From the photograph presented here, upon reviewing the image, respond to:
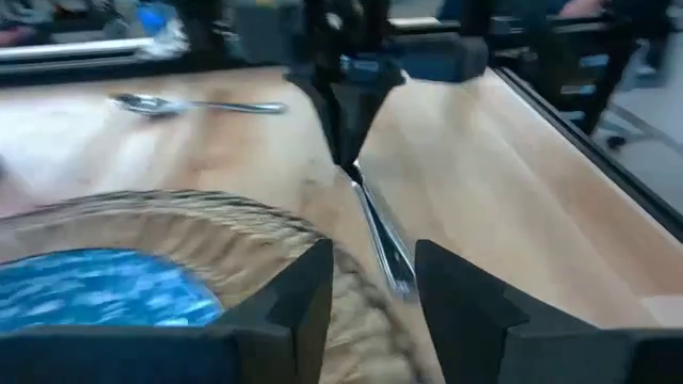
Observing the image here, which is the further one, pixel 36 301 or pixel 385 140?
pixel 385 140

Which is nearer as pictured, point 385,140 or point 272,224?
point 272,224

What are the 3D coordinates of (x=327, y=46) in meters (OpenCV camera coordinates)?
(-0.010, -0.088, 0.204)

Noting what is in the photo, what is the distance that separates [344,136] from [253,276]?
0.116m

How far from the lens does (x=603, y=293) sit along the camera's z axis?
19.1cm

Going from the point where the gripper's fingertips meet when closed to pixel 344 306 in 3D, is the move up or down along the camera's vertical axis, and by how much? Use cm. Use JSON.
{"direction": "down", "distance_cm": 4.1}

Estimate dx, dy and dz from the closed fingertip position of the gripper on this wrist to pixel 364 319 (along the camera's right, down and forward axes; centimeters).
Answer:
(0.1, 4.6, 7.1)

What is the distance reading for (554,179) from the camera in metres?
0.269

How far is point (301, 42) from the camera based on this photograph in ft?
0.598

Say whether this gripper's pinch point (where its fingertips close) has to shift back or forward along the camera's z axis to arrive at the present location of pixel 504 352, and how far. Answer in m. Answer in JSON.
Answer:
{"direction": "back", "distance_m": 0.050}

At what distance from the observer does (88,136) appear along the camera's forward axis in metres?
0.355

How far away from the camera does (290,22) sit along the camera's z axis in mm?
171

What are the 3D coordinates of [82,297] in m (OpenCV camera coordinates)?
(-0.131, 0.051, 0.171)

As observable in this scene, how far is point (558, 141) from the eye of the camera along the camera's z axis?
308 mm

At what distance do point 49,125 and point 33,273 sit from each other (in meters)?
0.284

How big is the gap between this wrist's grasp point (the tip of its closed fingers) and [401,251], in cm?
11.5

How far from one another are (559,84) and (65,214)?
61.8 centimetres

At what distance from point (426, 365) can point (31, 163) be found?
0.382m

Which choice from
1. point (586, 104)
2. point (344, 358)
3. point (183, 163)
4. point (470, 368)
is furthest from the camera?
point (586, 104)

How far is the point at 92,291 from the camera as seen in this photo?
173 mm

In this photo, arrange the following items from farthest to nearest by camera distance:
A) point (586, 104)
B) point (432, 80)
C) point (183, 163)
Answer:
point (586, 104)
point (183, 163)
point (432, 80)

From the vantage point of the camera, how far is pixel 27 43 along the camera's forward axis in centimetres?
234.3

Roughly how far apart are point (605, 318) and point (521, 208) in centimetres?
8.6

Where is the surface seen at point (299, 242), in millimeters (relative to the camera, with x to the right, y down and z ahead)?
(-28, 30, 219)

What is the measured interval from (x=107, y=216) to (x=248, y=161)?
0.372ft

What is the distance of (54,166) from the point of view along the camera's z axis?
1.026 ft

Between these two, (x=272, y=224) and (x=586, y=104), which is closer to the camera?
(x=272, y=224)
